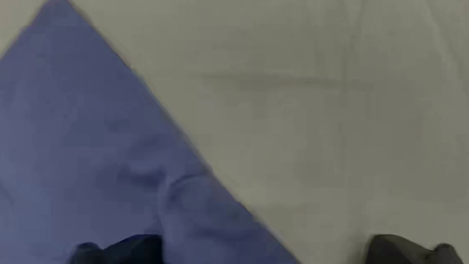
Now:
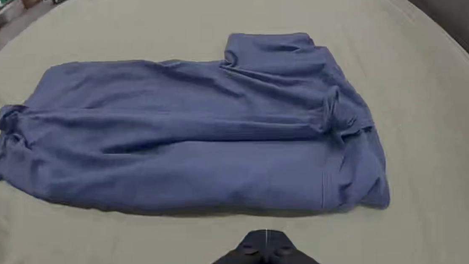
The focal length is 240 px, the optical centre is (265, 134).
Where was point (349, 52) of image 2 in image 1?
out of view
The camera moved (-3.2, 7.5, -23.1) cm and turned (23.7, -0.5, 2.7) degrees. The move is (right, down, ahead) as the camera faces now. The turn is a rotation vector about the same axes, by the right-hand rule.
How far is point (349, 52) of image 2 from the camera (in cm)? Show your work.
In image 1: out of view, so can't triangulate
Depth: about 46.3 cm
